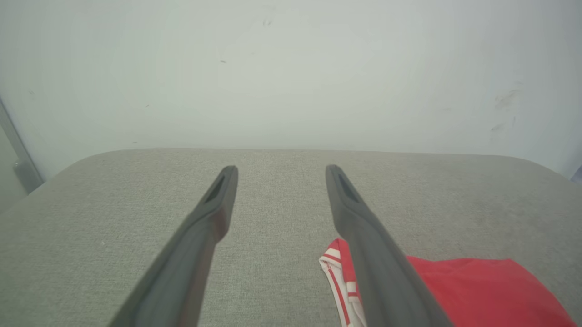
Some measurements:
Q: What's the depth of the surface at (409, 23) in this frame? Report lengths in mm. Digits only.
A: 540
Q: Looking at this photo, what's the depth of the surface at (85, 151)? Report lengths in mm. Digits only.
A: 643
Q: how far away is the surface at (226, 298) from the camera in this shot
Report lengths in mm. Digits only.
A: 207
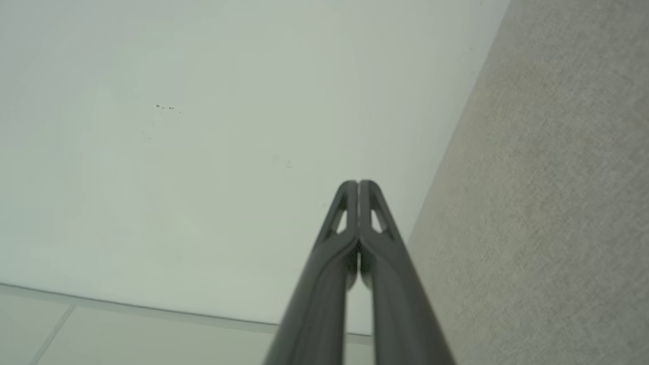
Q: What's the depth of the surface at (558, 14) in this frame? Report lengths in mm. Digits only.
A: 215
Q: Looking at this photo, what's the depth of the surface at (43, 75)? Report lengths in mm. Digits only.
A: 643
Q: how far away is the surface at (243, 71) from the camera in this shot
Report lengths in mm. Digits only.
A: 600
